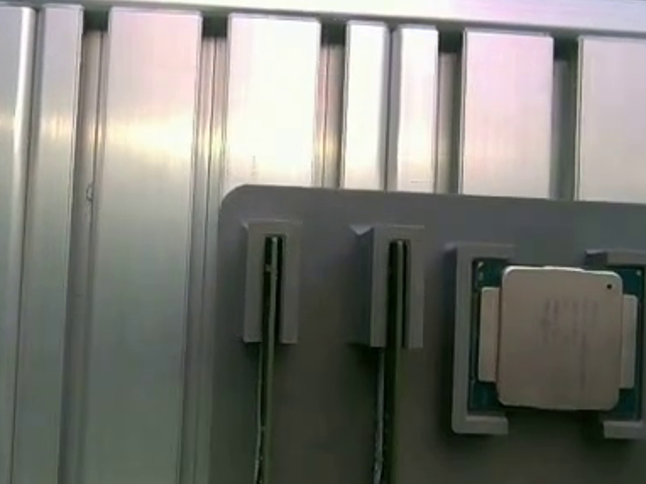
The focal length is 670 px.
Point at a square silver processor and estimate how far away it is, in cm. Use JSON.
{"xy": [558, 337], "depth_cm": 20.0}
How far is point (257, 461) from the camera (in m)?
0.204
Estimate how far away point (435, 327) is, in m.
0.211
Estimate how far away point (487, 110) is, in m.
0.224
